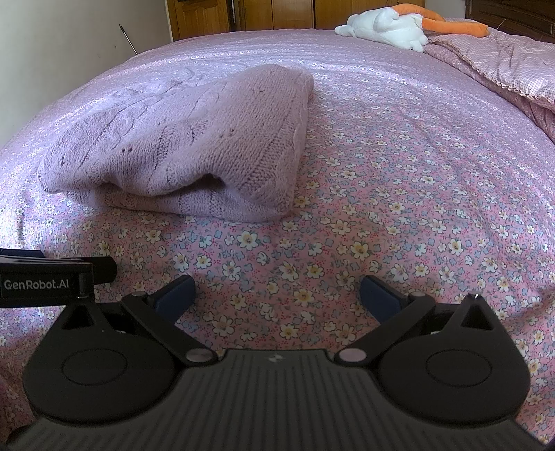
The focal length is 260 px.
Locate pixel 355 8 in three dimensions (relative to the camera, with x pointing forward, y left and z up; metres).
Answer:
(1.892, -0.803, 2.113)

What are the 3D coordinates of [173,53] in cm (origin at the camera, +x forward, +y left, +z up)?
(77.0, 38.1, 61.0)

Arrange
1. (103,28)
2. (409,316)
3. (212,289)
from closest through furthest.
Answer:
(409,316), (212,289), (103,28)

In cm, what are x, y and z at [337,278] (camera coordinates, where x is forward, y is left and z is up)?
(15.0, -3.7, -3.6)

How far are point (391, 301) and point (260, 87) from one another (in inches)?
6.44

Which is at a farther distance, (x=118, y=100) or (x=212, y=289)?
(x=118, y=100)

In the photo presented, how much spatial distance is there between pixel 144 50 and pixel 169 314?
3.21 metres

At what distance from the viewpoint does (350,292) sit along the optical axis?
14.4 centimetres

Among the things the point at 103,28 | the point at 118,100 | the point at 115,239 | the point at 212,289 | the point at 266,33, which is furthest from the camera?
the point at 103,28

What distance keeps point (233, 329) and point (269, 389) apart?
0.316ft

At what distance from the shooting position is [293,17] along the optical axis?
6.843 ft

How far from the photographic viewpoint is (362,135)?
0.770ft

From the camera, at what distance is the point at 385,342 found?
0.06 m

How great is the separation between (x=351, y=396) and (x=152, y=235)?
0.17 m

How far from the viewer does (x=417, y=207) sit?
0.562 feet

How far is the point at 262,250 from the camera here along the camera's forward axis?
6.41 inches

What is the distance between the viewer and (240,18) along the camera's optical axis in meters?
2.34

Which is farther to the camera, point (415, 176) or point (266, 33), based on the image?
point (266, 33)

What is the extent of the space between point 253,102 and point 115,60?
2683 mm

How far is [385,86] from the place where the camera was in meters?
0.36

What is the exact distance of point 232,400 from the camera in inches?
1.63

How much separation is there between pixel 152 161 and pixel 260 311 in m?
0.12

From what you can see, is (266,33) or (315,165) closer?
(315,165)
